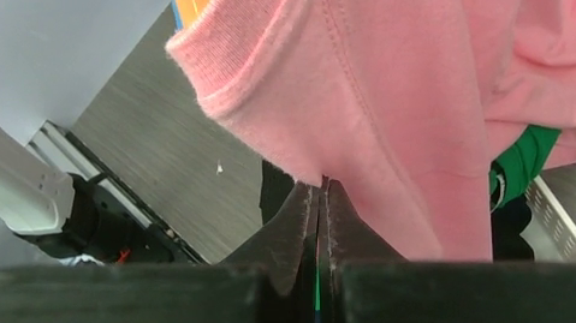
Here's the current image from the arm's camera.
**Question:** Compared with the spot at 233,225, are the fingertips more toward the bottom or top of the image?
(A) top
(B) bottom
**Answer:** (A) top

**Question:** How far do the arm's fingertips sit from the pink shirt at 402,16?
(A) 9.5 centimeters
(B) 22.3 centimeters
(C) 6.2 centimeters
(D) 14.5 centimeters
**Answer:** (C) 6.2 centimeters

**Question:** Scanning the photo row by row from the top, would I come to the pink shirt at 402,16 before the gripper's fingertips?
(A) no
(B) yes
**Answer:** (B) yes

